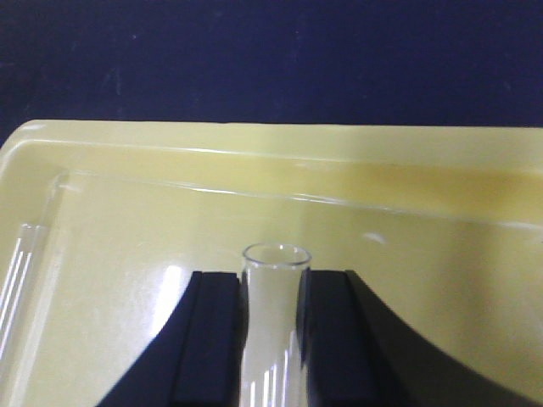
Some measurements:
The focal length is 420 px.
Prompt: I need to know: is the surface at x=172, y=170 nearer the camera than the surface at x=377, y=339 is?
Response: No.

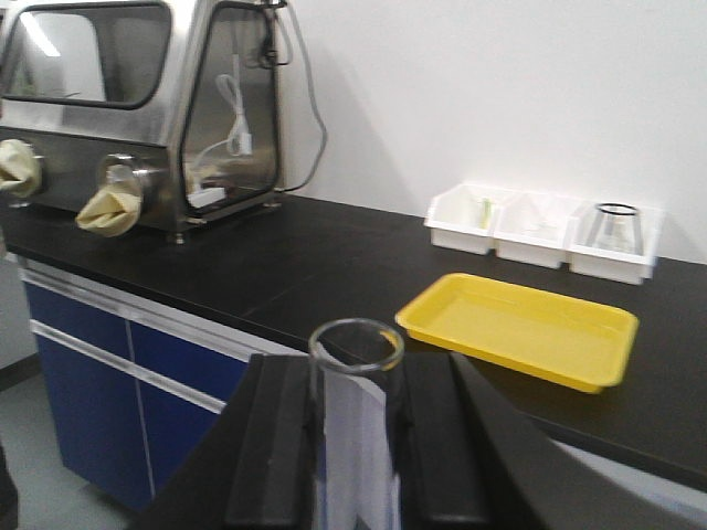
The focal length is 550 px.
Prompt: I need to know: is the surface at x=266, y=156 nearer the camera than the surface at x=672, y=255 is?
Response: No.

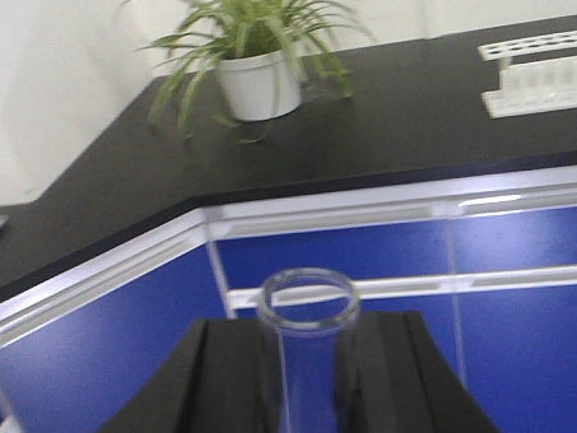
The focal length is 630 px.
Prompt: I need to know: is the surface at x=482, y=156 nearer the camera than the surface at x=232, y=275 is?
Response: Yes.

